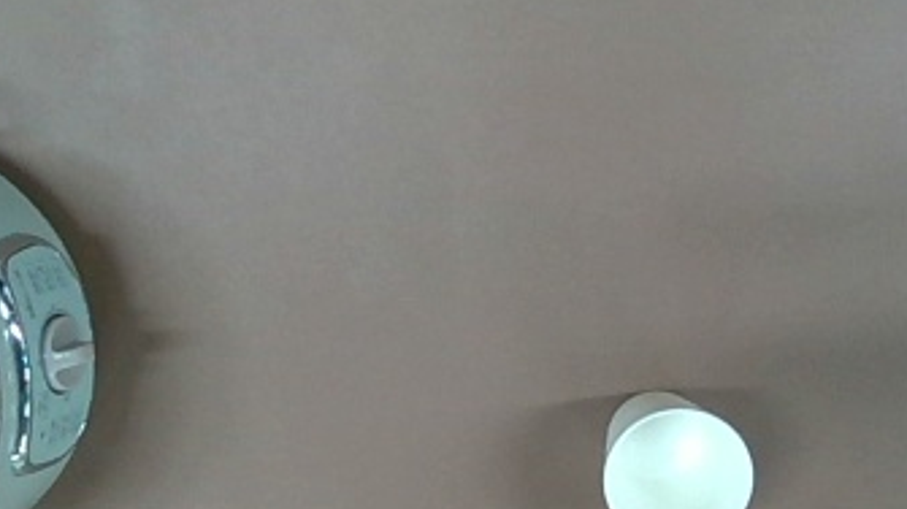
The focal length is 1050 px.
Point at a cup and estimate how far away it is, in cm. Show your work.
Position in the image: (680, 472)
Edges: (605, 471), (751, 471)
Size in the image = 751 - 605 = 146 px
True size: about 7.6 cm
Depth = focal length * true size / size in the image = 1050 * 7.6 / 146 = 54.7 cm
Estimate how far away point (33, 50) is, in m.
0.604
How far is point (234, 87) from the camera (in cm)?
60.6
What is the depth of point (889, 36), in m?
0.599
